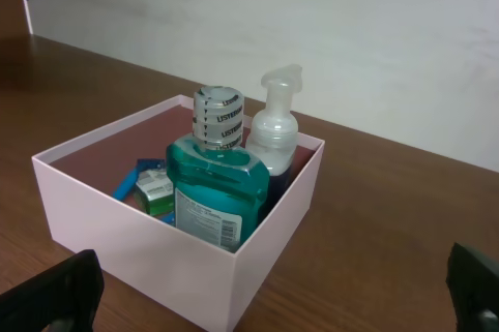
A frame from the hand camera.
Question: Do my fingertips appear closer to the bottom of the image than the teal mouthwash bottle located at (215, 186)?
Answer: yes

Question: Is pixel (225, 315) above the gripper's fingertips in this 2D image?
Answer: no

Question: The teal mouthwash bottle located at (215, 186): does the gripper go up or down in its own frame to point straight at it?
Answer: down

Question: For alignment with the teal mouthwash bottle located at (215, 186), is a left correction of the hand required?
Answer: yes

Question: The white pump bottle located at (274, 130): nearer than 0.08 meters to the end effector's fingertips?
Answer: no

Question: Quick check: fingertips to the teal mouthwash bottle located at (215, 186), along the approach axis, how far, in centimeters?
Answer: 12.0 centimeters

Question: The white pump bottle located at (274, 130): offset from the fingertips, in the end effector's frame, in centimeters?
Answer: right 0.9 centimeters, then down 3.9 centimeters, then forward 19.8 centimeters

